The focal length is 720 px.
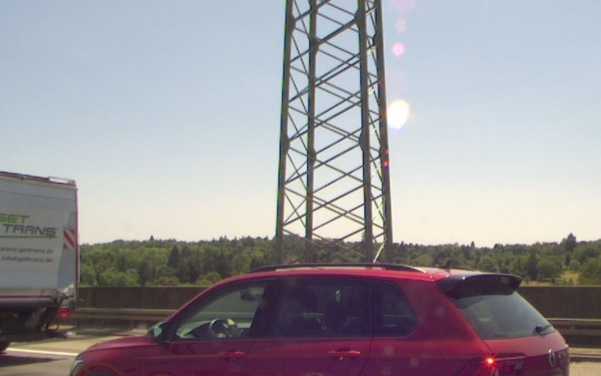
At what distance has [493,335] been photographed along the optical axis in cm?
425

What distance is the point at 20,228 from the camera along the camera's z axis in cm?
1492

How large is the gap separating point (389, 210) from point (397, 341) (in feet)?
155

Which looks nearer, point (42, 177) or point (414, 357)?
point (414, 357)

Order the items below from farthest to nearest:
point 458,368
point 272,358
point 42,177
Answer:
1. point 42,177
2. point 272,358
3. point 458,368

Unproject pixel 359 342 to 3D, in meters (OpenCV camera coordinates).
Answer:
(0.38, 0.95, 4.59)

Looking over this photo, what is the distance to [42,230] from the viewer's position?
608 inches

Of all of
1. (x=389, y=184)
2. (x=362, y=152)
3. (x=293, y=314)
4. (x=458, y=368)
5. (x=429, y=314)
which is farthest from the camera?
(x=389, y=184)

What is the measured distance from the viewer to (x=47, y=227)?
15.5 metres

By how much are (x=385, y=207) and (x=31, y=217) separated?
3794 centimetres

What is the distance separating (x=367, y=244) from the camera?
45.4 metres

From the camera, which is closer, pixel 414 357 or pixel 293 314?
pixel 414 357

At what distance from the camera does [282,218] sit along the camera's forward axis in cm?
4749

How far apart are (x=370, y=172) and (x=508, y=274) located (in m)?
41.2

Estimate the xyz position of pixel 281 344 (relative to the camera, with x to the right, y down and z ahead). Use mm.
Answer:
(-125, 1035, 4935)

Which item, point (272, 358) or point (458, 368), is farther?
point (272, 358)

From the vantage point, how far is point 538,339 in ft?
14.6

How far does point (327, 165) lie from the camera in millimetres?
47035

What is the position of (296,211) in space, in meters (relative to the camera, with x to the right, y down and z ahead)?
(-0.21, 1.61, 50.12)

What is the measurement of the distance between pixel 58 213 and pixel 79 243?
2.55 feet

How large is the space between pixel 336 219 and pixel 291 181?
6.26 metres

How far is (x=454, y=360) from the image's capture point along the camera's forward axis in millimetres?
4216

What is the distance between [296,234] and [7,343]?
101 feet
